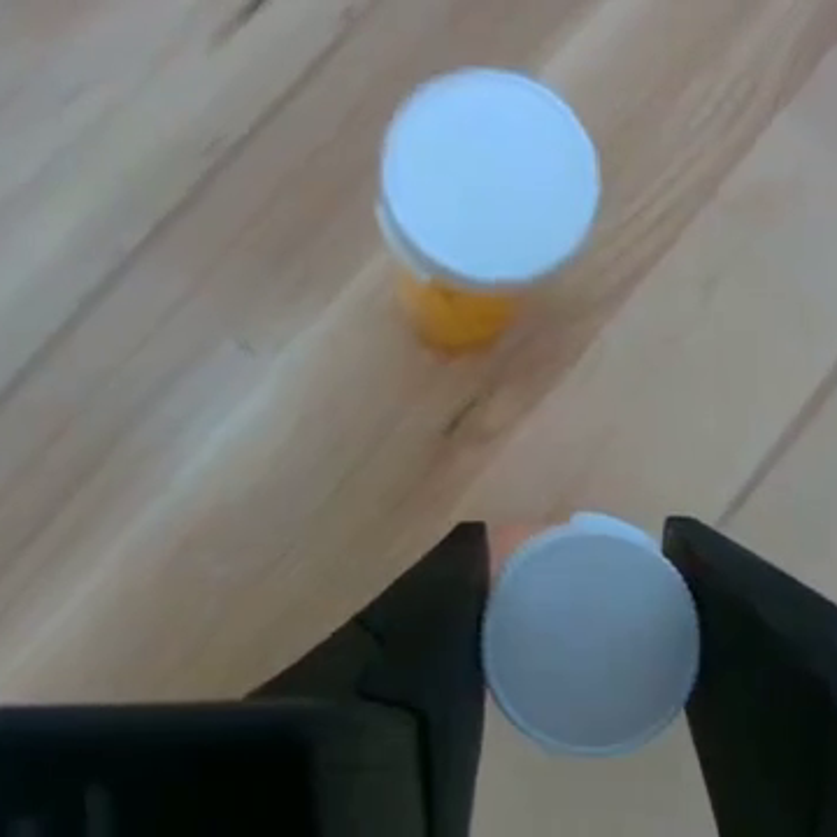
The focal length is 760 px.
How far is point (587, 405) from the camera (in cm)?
15.0
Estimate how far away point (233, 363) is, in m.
0.14
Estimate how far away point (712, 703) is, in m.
0.08
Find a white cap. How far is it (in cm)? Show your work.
Pixel: (487, 208)
Opposite edges: (381, 173), (597, 183)
Apparent size = √((597 - 381)² + (183 - 173)²) = 216 px
True size ≈ 2.5 cm
Distance from the camera = focal length · true size / apparent size = 760 · 2.5 / 216 = 8.8 cm
